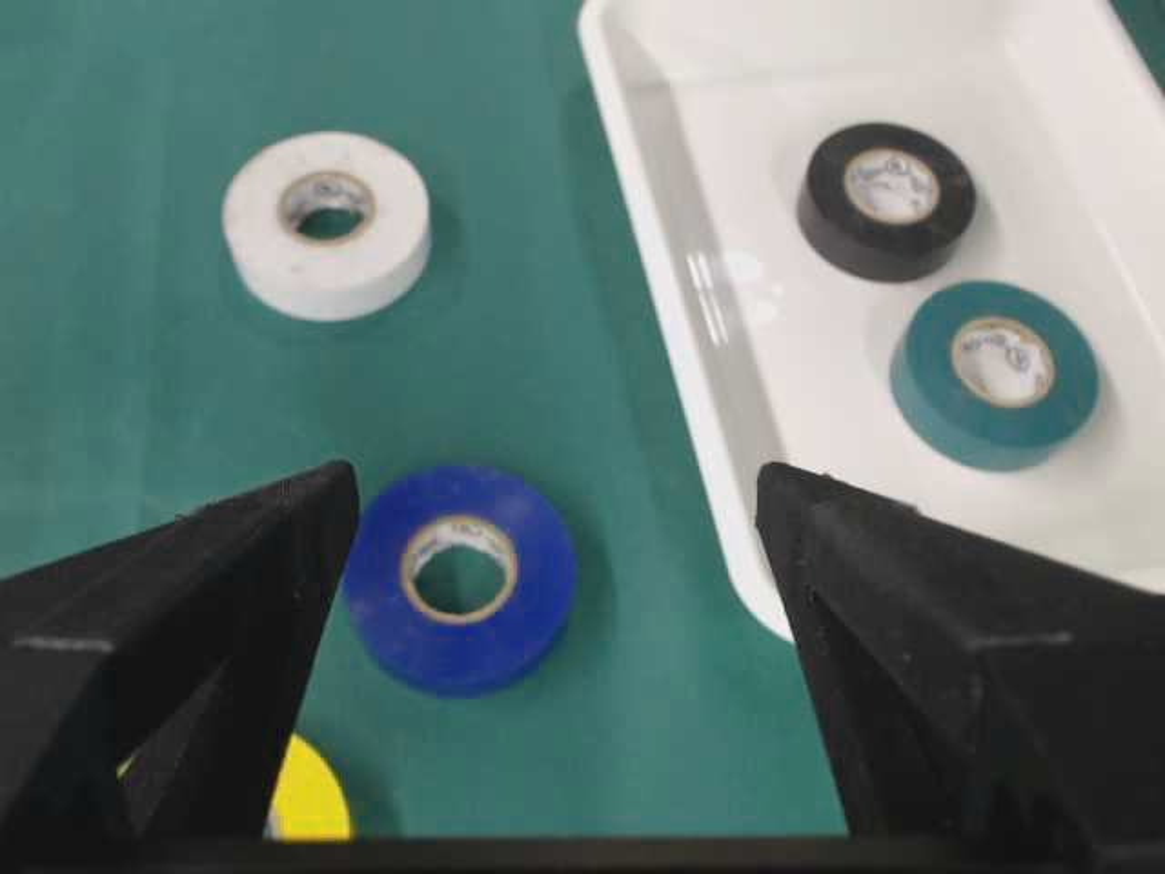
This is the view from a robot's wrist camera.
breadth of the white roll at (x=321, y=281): 75 millimeters
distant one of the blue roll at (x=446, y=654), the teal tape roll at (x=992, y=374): the teal tape roll
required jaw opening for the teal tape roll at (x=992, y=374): 67 millimeters
